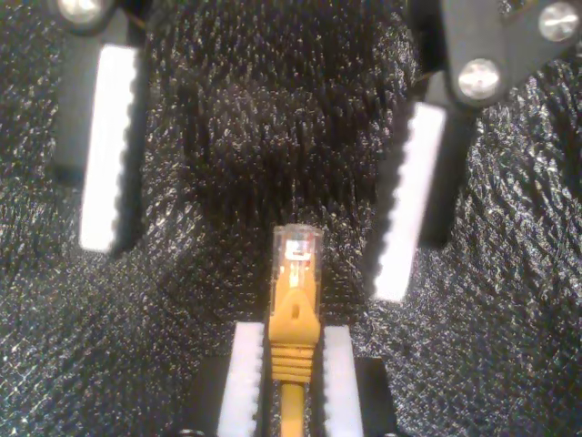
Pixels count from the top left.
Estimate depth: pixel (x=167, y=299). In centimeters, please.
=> I'd say 35.7 centimeters.
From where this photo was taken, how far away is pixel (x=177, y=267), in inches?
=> Depth: 14.2 inches.
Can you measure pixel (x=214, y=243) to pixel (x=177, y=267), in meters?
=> It's about 0.028 meters.
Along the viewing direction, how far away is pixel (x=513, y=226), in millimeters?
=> The depth is 366 millimeters.
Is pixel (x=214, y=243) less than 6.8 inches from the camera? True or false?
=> False.
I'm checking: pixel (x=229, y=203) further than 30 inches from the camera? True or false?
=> False.
